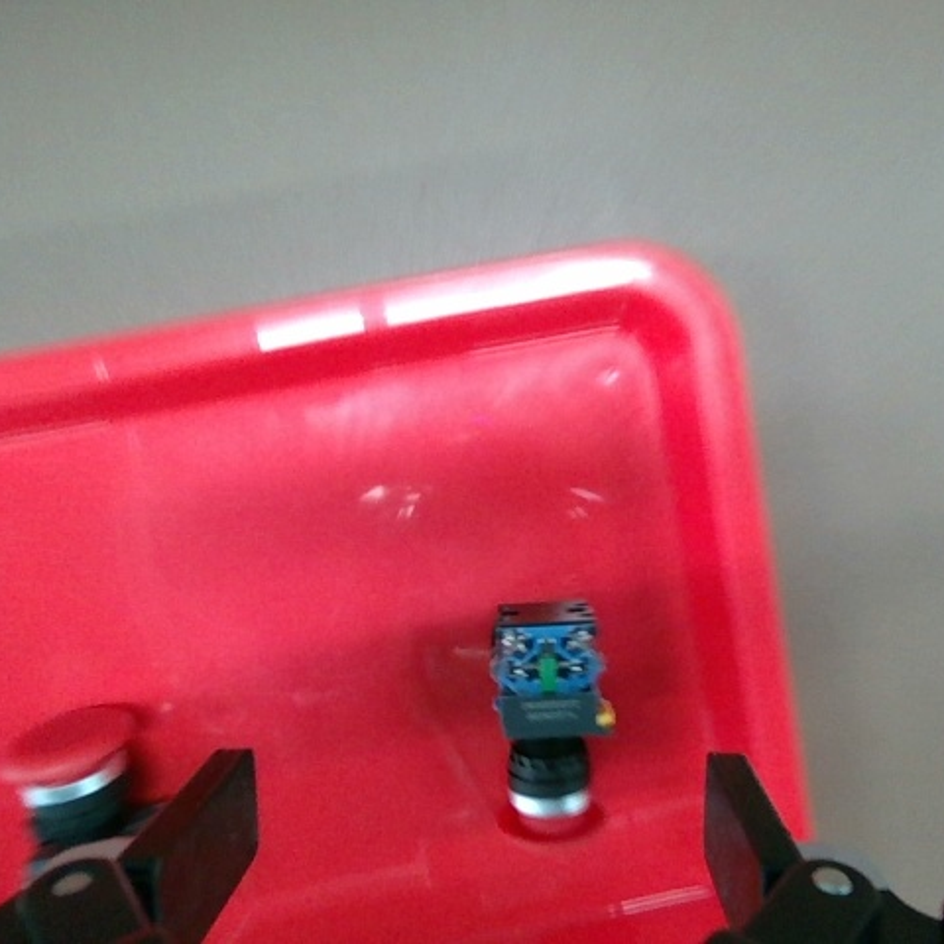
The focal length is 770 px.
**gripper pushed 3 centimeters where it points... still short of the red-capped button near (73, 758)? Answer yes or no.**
yes

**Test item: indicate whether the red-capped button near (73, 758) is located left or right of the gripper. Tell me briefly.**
Looks like left.

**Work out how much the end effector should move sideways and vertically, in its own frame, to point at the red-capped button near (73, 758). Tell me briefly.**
Go 13.6 centimeters to the left and 3.3 centimeters down.

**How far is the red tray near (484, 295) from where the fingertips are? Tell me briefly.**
It's 13.7 centimeters.

